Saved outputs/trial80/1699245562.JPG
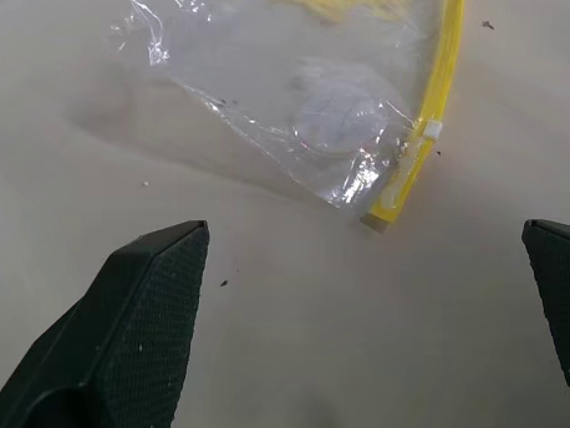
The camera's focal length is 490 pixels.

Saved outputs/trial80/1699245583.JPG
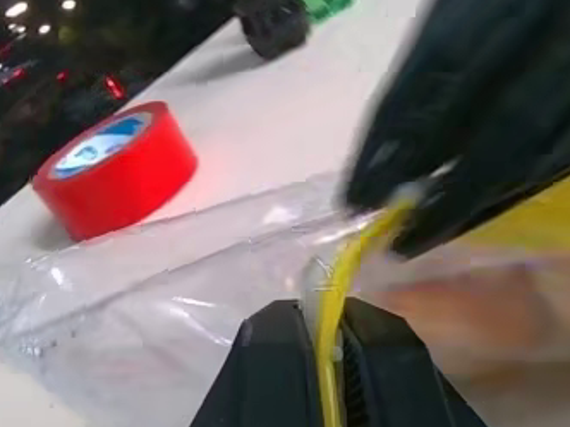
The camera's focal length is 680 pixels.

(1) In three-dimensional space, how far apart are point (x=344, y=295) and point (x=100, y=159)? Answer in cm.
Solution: 39.4
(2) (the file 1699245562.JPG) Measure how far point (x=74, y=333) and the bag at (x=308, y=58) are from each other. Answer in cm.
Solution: 19.9
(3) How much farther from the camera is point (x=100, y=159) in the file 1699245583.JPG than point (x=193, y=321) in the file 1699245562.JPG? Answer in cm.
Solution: 36.3
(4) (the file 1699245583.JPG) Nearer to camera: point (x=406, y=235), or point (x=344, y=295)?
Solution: point (x=344, y=295)
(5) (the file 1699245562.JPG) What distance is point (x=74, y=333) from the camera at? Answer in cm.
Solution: 6.5
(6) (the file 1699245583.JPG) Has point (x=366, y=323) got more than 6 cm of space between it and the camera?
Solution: yes
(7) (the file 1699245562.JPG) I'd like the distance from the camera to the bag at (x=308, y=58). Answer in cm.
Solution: 23.7
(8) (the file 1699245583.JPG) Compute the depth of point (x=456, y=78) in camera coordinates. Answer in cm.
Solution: 10.0
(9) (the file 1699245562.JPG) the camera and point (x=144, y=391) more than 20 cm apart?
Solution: no
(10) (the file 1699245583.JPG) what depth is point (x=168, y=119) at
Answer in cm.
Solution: 47.1
